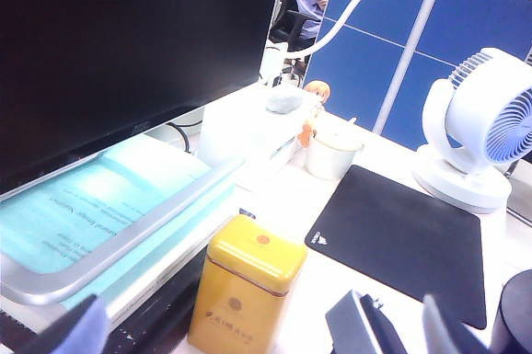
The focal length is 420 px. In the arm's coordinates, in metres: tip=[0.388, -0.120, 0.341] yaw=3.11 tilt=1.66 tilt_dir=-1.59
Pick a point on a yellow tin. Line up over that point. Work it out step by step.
Yellow tin: pixel (252, 266)
Spot straight below the gripper: below the picture
Gap right in the picture: about -0.002 m
Gap up in the picture: about 0.219 m
Picture right, in the arm's axes = (cos(yaw), sin(yaw)) = (cos(3.11), sin(3.11)) = (-1.000, 0.032)
Picture up, in the arm's axes = (-sin(yaw), cos(yaw)) = (-0.032, -1.000)
Move = gap right * picture right + gap up * picture up = -0.002 * (-1.000, 0.032) + 0.219 * (-0.032, -1.000) = (-0.005, -0.219) m
New position = tip + move = (0.388, -0.120) + (-0.005, -0.219) = (0.383, -0.339) m
Distance to move = sqrt((-0.005)^2 + (-0.219)^2) = 0.219 m
Lined up before moving (within 0.02 m)? 0.219 >= 0.02, so no
